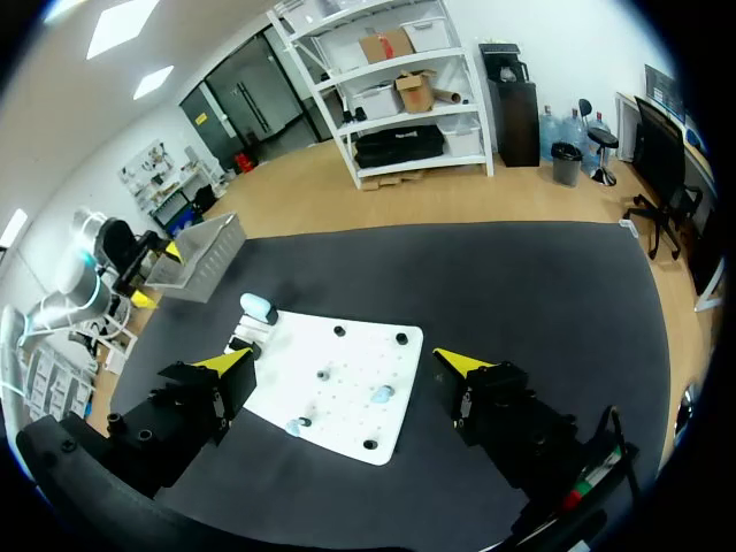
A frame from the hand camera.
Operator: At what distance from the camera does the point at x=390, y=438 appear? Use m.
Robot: 0.196 m.
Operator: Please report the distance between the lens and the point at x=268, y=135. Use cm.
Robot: 367.7 cm.
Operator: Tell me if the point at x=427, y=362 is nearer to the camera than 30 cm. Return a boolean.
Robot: True
